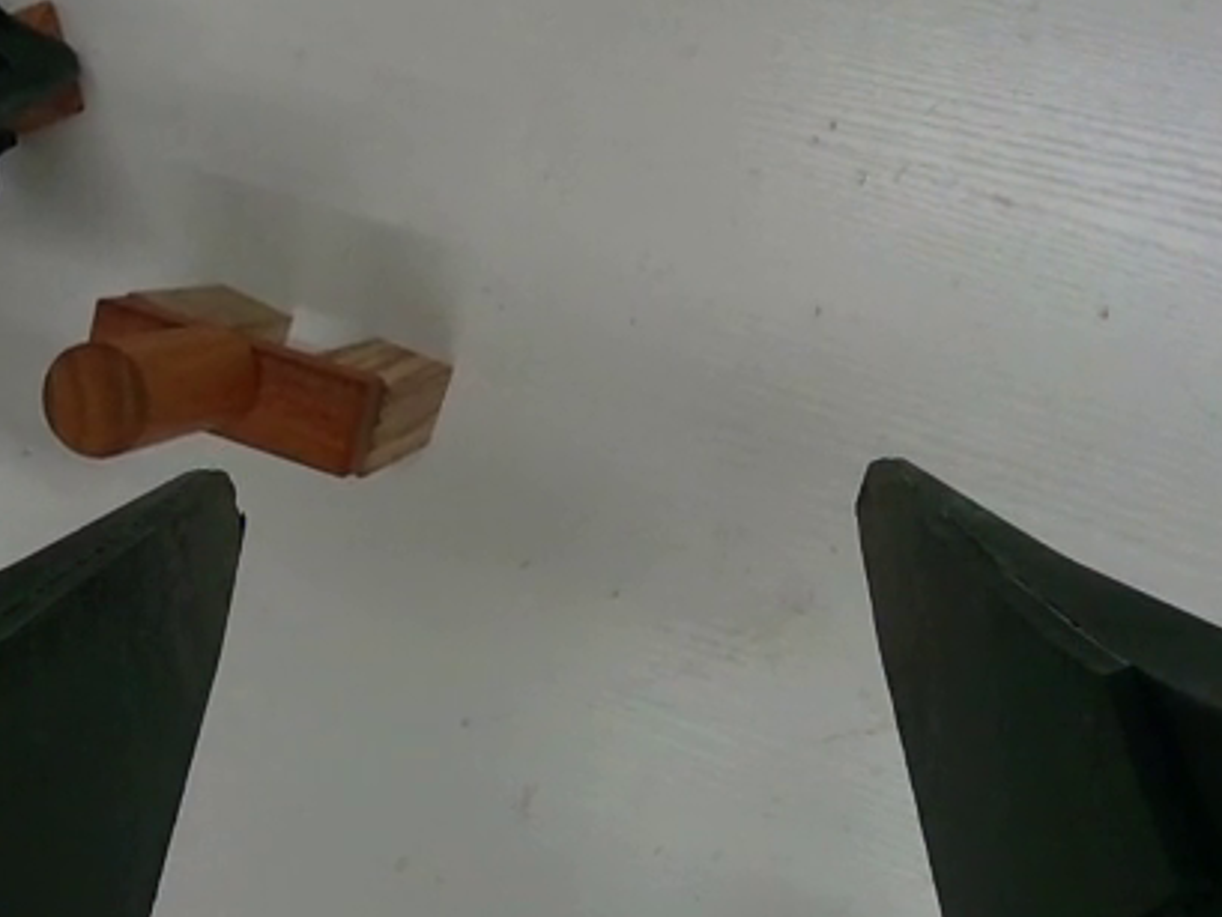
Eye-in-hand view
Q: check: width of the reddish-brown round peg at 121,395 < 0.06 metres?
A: Yes
